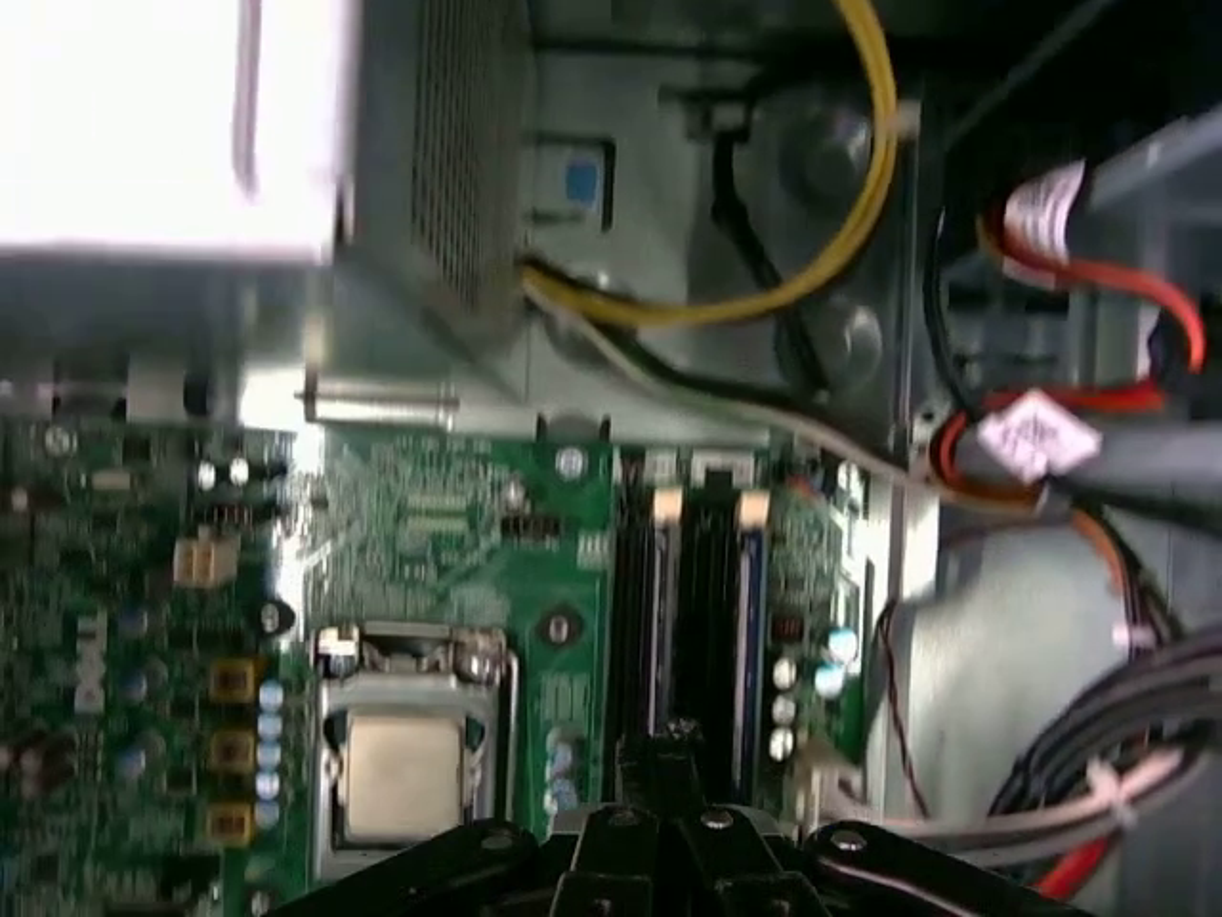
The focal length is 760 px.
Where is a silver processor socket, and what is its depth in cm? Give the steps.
Position in the image: (405, 763)
Edge pixels: (318, 752), (513, 754)
Span in the image = sqrt((513 - 318)^2 + (754 - 752)^2) = 195 px
Actual span ≈ 4.9 cm
Distance = focal length * actual span / span in the image = 760 * 4.9 / 195 = 19.1 cm
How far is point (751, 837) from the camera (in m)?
0.100
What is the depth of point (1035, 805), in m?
0.154
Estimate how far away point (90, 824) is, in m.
0.195
